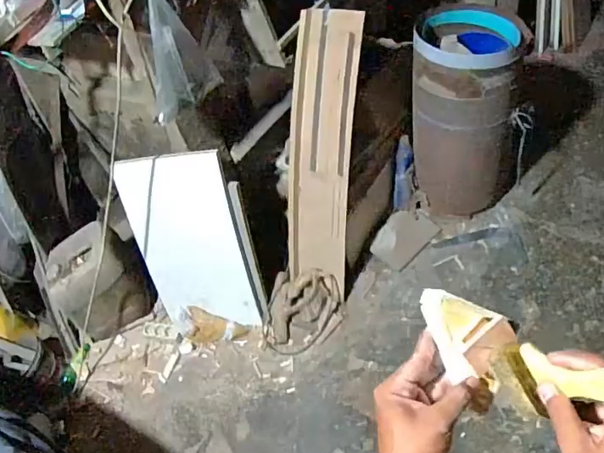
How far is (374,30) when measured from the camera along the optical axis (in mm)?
2453

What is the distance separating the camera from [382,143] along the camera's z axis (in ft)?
5.692

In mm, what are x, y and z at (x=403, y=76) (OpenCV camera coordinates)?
(318, -527, 1770)

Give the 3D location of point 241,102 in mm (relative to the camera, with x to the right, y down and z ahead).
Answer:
(-192, -353, 1482)

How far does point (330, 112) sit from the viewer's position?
148.1 cm

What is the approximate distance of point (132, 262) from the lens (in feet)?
5.618

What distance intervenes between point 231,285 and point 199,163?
0.444 meters

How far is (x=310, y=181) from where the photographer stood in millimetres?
1584

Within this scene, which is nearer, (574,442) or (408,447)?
(574,442)

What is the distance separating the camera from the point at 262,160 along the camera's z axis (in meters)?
1.617

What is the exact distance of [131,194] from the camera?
149.6 cm

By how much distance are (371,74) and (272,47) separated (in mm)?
466

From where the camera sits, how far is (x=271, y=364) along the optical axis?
1660 millimetres

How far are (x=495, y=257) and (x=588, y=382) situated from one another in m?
1.439

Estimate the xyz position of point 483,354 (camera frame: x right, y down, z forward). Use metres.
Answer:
(0.157, 0.111, 0.423)

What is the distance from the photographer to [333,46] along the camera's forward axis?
54.93 inches

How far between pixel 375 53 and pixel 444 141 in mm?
476

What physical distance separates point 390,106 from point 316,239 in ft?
1.680

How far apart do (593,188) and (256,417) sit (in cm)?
147.6
